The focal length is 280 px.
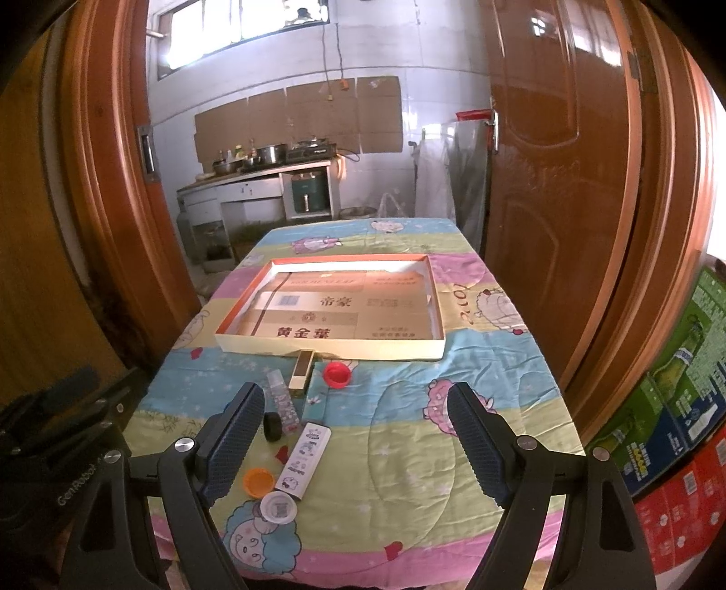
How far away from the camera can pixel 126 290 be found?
0.301 meters

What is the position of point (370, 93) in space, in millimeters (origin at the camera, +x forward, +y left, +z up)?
(1693, -102, 1683)

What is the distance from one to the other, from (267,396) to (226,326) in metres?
0.138

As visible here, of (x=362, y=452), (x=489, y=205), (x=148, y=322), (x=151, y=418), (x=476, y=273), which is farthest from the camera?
(x=489, y=205)

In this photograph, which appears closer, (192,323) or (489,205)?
(192,323)

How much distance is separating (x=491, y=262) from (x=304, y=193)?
4.318 feet

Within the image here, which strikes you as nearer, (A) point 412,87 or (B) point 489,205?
(B) point 489,205

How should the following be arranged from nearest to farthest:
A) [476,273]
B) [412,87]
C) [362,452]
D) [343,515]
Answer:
[343,515], [362,452], [476,273], [412,87]

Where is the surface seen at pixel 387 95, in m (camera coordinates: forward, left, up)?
(1.692, -0.229, 1.673)

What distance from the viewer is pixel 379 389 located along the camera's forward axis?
0.297 m

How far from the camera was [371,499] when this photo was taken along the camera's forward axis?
19.9 centimetres

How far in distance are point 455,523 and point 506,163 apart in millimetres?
1130

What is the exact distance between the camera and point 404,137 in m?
1.889

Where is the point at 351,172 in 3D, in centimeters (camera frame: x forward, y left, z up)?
(206.4, 4.7, 111.1)

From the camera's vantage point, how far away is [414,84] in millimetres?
1617

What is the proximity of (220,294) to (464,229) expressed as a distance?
157.0 centimetres

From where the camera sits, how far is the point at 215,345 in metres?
0.377

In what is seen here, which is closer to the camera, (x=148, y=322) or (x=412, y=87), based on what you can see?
(x=148, y=322)

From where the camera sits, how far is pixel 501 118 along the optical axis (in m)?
0.801

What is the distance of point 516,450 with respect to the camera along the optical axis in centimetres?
6.6

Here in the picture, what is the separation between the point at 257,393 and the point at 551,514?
25.9cm

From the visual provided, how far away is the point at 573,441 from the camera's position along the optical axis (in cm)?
20.4

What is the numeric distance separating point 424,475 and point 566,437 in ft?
0.526
